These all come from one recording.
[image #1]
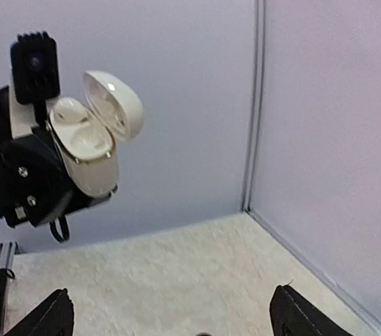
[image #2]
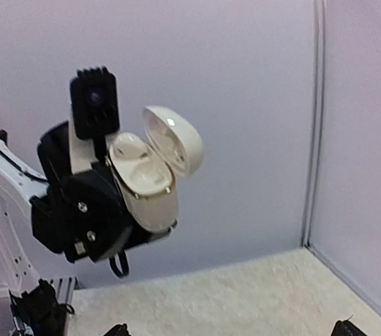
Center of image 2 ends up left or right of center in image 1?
Left.
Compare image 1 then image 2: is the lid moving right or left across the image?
Right.
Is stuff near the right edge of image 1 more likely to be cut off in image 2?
Yes.
